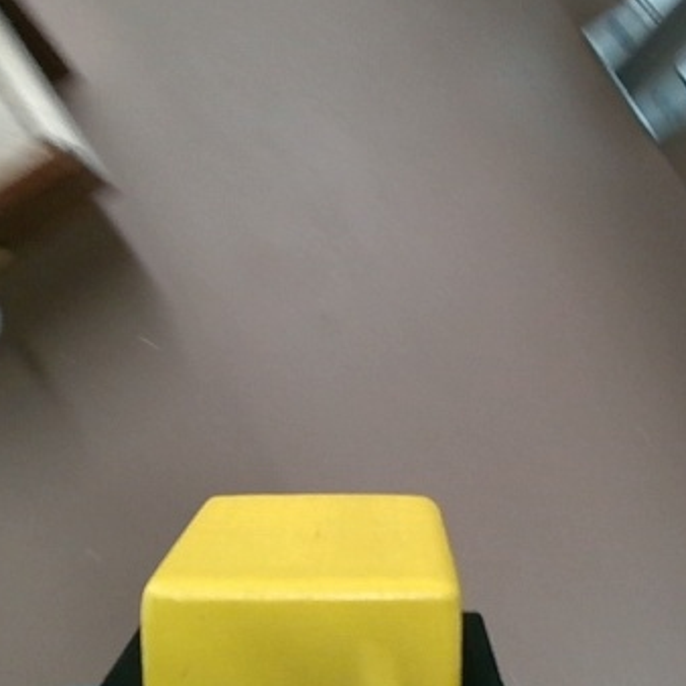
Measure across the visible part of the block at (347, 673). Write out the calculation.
Actual size ≈ 4.9 cm
Edge pixels: (145, 673), (459, 673)
Apparent size = 459 - 145 = 314 px
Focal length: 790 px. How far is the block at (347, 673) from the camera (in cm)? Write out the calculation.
Distance = focal length · actual size / apparent size = 790 · 4.9 / 314 = 12.3 cm
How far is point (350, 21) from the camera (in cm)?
53.7
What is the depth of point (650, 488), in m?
0.542
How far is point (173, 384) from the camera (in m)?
0.523
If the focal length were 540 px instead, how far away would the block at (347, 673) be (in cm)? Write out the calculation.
Distance = focal length · actual size / apparent size = 540 · 4.9 / 314 = 8.4 cm
